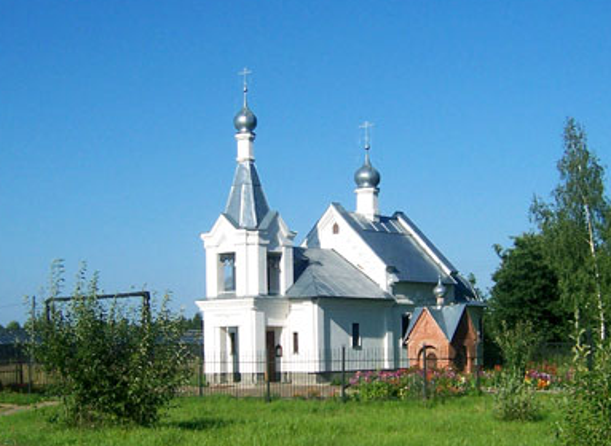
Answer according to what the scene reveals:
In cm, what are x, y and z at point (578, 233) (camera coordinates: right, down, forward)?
(1122, 44, 3728)

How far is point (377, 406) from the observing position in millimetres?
21582

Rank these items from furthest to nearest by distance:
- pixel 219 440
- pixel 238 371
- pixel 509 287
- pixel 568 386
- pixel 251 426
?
pixel 509 287 > pixel 238 371 > pixel 251 426 > pixel 219 440 > pixel 568 386

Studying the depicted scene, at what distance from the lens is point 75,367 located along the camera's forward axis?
15651 mm

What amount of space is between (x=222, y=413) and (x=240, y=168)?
19.0m

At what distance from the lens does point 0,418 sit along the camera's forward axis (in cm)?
1997

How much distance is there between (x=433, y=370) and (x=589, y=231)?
14.5 meters

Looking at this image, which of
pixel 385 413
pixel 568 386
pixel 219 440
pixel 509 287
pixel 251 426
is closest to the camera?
pixel 568 386

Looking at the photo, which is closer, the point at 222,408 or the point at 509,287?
the point at 222,408

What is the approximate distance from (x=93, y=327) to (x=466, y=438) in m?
6.68

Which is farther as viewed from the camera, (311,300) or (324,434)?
(311,300)

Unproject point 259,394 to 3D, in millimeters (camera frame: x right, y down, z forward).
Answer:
(-1382, 5133, 27044)

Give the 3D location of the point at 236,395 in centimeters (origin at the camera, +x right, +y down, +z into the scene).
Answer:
(-197, 498, 2602)

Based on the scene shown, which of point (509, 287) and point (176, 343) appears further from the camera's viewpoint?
point (509, 287)

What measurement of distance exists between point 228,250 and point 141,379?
2140 centimetres

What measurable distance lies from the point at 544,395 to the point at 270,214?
18.1 metres

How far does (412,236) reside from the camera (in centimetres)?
4648

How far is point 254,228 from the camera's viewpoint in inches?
1438

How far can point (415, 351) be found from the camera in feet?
120

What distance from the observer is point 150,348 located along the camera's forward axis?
636 inches

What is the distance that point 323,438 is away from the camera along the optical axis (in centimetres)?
1387

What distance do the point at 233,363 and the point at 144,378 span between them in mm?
20890

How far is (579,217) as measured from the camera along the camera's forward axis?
37.9 m
